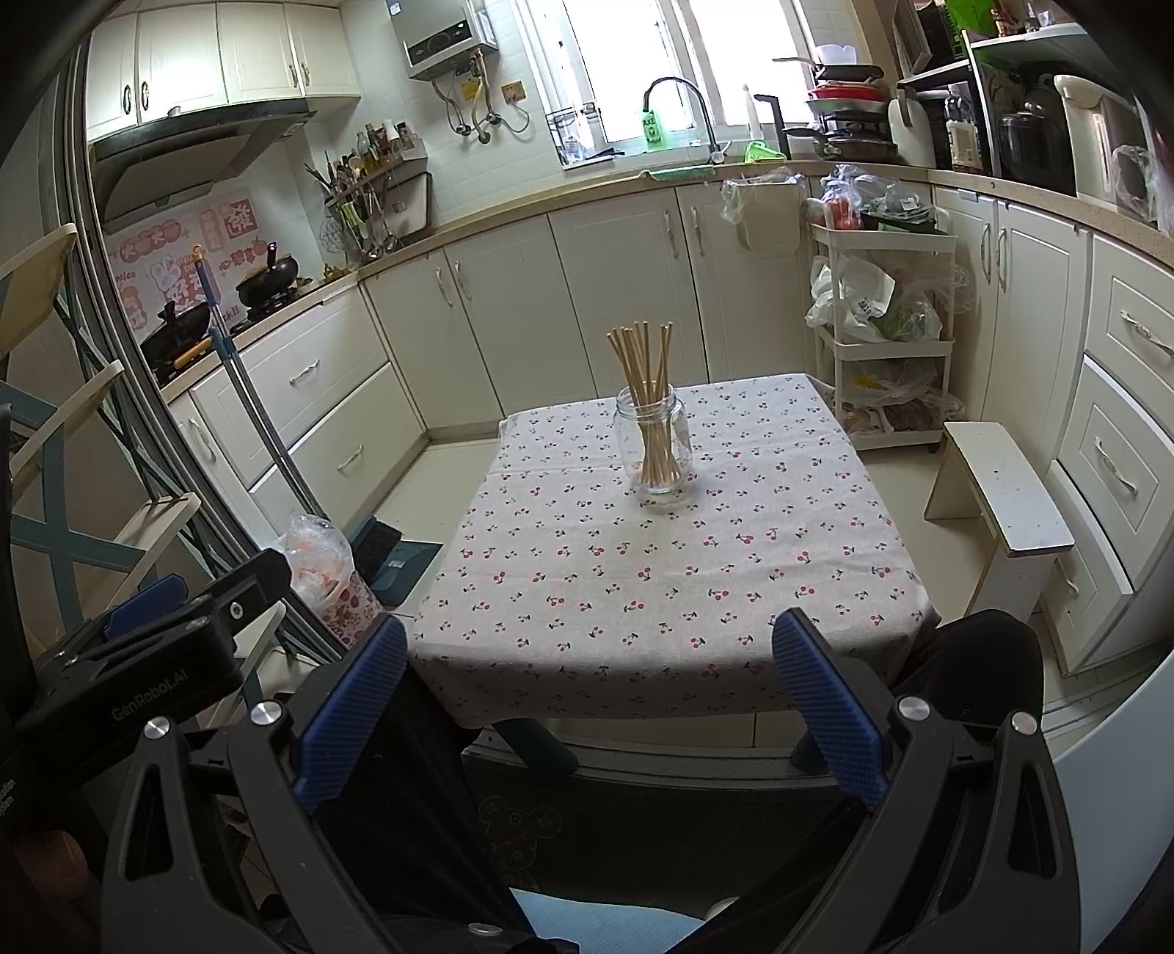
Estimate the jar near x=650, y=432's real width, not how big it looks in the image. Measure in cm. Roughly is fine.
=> 8 centimeters
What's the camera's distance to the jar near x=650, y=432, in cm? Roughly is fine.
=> 49 centimeters
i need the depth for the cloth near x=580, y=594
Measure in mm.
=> 439 millimeters
